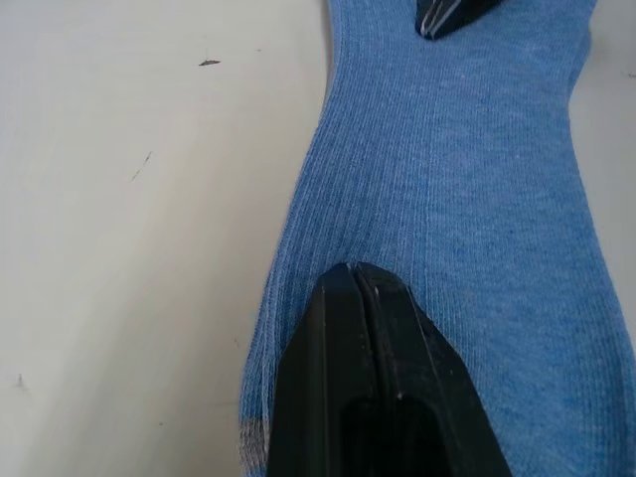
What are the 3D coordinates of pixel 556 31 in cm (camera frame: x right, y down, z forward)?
(8.7, -7.5, 14.0)

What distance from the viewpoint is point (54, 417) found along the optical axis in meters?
0.088

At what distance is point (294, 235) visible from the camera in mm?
99

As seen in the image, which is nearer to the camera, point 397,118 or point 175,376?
point 175,376

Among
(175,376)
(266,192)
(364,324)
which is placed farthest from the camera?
(266,192)

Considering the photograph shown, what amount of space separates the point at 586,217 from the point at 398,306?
67mm

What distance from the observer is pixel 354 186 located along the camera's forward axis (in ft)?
0.351

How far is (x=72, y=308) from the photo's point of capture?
0.100 meters

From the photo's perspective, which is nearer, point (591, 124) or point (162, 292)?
point (162, 292)

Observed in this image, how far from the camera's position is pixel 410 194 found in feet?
0.352

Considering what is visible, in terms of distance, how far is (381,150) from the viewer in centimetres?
11.4

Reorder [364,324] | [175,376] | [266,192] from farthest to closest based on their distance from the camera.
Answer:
[266,192] → [175,376] → [364,324]

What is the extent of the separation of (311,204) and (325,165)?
0.044 feet

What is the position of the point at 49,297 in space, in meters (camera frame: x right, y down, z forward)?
(-0.070, 0.016, 0.101)

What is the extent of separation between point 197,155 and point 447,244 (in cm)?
7.8

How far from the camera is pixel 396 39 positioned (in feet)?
0.453

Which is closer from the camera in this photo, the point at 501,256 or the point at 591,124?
the point at 501,256

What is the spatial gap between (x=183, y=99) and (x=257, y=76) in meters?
0.027

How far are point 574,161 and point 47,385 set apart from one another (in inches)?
5.98

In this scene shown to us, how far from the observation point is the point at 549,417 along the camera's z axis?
8.0 cm

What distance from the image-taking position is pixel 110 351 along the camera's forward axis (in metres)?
0.095

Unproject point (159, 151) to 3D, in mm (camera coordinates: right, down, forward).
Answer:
(-49, -27, 122)

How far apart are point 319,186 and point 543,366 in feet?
0.223
